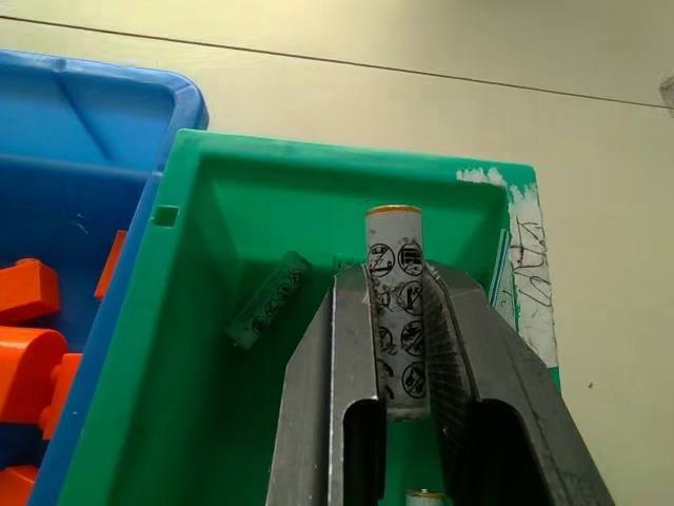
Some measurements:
Need the farther of the spot at (x=354, y=124) and the held battery at pixel (x=395, y=307) from the camera. The farther one is the spot at (x=354, y=124).
In terms of distance from the camera, does the spot at (x=19, y=72) exceed the spot at (x=122, y=388)? Answer yes or no. yes
Range to the spot at (x=619, y=393)? 182mm, roughly.
Find the distance between the spot at (x=104, y=407) and the camera. Roughly 99mm.
how far away is the spot at (x=452, y=477) from the camera in this shot Roughly 65mm from the viewpoint.
Let me know the depth of the spot at (x=315, y=166). Depth: 132mm.
How far is the spot at (x=104, y=407) to the held battery at pixel (x=395, y=307)? Approximately 73mm.
How far is the spot at (x=354, y=124) to the spot at (x=452, y=477)? They're about 214mm apart.
